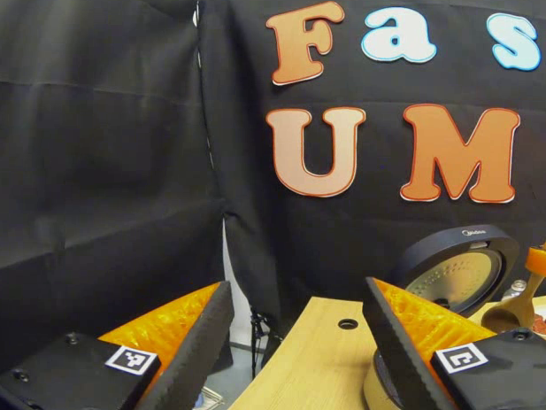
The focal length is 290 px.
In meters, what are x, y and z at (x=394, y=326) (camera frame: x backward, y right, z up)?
(-0.101, 0.049, -0.060)

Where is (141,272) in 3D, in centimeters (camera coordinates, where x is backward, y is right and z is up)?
(-67.2, -34.5, -21.0)

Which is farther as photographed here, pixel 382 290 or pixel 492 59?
pixel 492 59

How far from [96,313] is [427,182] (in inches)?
36.72

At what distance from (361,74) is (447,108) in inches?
10.81

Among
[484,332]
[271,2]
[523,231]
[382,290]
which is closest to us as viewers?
[484,332]

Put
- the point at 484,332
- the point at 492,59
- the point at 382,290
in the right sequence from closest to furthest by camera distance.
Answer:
the point at 484,332
the point at 382,290
the point at 492,59

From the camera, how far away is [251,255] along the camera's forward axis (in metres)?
1.058

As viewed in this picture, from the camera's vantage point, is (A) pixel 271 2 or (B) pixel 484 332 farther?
(A) pixel 271 2

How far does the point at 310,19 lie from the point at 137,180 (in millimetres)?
775

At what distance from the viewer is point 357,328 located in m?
0.696

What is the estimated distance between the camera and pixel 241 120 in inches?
36.47

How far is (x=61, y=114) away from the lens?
465 mm

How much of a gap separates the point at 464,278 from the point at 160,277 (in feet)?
2.377

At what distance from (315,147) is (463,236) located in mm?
591

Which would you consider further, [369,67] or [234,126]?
[234,126]

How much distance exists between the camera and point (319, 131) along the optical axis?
2.633 ft

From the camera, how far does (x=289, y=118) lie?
2.735ft

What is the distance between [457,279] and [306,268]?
663mm

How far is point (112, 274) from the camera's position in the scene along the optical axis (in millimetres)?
589

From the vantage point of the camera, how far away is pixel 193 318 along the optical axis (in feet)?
0.381

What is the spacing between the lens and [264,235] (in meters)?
1.046

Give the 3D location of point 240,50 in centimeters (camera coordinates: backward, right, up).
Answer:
(-86.8, -12.8, 61.9)
